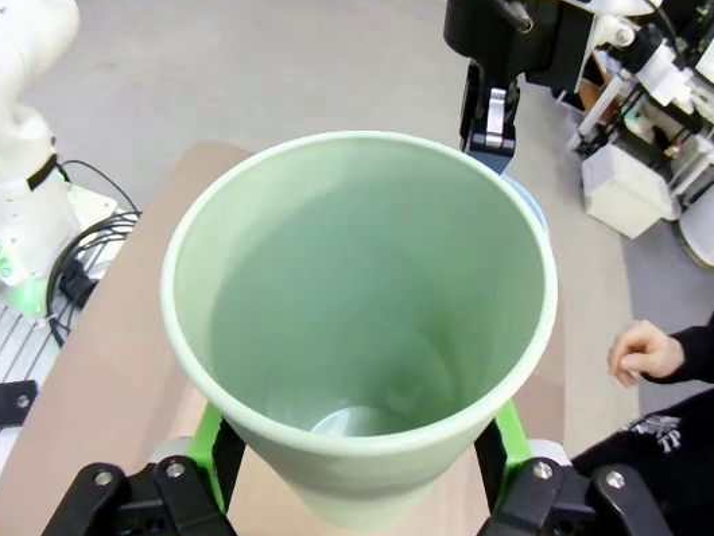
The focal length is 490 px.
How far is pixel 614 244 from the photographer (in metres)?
2.237

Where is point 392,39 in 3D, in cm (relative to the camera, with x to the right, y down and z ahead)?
(21.6, -137.0, 271.5)

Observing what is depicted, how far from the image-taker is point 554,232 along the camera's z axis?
2.137 meters

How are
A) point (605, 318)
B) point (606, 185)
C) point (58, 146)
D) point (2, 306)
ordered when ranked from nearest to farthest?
1. point (2, 306)
2. point (58, 146)
3. point (605, 318)
4. point (606, 185)

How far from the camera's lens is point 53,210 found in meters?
0.567

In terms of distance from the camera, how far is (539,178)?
234.2 centimetres

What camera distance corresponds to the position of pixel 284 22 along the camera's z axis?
8.248ft

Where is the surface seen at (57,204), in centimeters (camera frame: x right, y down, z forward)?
(-40.5, -8.5, 57.1)

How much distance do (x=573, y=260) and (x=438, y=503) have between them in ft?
6.120

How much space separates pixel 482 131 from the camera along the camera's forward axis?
262 mm

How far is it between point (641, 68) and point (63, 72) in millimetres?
2364

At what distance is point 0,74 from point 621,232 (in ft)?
8.495

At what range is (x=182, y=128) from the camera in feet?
6.087

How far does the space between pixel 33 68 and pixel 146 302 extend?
292 millimetres

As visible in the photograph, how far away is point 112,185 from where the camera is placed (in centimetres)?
160.3

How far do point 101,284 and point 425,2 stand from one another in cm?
345.7

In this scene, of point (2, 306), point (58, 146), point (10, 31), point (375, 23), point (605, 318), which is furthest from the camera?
point (375, 23)

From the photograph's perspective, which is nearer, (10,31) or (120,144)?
(10,31)

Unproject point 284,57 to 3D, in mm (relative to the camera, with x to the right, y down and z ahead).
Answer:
(-365, -1069, 2306)

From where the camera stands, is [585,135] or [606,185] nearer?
[606,185]

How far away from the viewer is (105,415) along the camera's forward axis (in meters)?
0.429

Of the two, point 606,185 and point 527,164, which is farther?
point 527,164

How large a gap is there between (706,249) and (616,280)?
2.834 ft
